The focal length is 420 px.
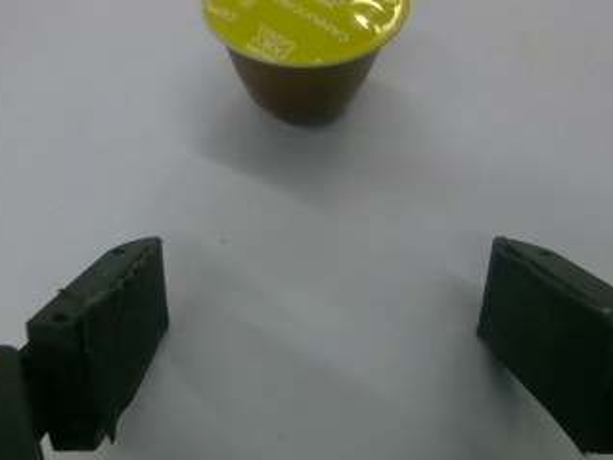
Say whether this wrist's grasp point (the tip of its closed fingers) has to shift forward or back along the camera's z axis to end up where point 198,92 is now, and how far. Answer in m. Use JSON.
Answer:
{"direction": "forward", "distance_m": 0.027}

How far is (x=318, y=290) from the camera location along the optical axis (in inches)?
4.36

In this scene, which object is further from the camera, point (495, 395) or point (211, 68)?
point (211, 68)

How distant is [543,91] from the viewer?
144mm

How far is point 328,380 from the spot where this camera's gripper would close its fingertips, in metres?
0.032

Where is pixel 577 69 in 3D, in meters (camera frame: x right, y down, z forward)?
(0.094, -0.056, 0.149)

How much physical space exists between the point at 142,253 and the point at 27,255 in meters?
0.057

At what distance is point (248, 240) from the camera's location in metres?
0.116

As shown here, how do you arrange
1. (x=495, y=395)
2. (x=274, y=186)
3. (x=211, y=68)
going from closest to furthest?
(x=495, y=395), (x=274, y=186), (x=211, y=68)

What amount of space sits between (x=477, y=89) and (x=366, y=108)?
3.9 cm

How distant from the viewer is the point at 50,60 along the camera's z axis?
14.5 cm

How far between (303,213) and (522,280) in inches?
2.37

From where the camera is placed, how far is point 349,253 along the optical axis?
11.5 centimetres

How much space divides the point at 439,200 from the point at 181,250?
0.076 meters

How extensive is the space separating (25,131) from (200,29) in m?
0.071

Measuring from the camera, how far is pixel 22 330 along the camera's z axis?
0.338 ft

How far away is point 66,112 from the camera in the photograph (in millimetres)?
135

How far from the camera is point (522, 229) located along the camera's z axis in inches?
4.75

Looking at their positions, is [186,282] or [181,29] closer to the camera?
[186,282]

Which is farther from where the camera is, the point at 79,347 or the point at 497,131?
the point at 497,131

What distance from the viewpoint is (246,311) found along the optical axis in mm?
108

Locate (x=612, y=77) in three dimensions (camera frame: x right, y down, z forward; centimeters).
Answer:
(10.5, -5.2, 14.7)

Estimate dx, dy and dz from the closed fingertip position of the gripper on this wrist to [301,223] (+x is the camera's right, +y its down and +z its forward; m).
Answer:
(-0.004, -0.008, 0.006)

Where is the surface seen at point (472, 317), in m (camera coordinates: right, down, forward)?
(0.042, 0.022, 0.109)

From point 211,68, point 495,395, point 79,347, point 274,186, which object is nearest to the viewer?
point 79,347

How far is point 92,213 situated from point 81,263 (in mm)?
16

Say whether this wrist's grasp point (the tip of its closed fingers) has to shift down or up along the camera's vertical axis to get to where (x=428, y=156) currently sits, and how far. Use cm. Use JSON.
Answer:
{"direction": "up", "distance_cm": 2.9}
